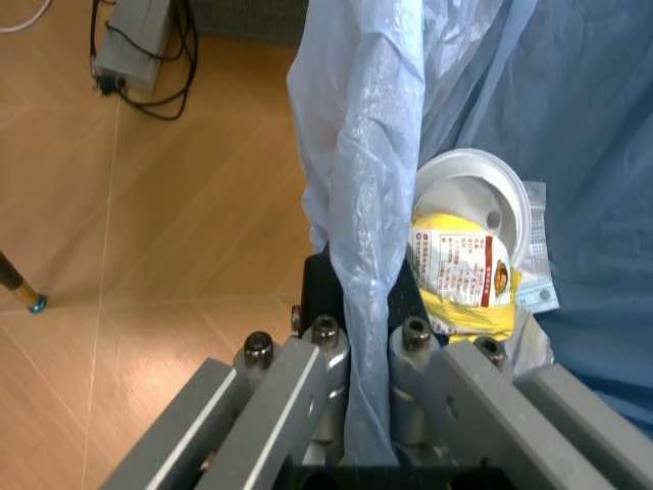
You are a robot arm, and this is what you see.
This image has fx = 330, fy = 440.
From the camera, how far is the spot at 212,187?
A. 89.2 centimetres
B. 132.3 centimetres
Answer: A. 89.2 centimetres
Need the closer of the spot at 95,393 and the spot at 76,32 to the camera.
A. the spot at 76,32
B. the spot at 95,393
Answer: B. the spot at 95,393
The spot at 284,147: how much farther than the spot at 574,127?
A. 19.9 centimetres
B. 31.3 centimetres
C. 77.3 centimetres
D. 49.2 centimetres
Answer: C. 77.3 centimetres
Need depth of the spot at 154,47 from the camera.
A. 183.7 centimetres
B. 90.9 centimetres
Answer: B. 90.9 centimetres
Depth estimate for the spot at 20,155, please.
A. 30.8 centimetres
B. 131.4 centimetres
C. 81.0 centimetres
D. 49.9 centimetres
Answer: C. 81.0 centimetres
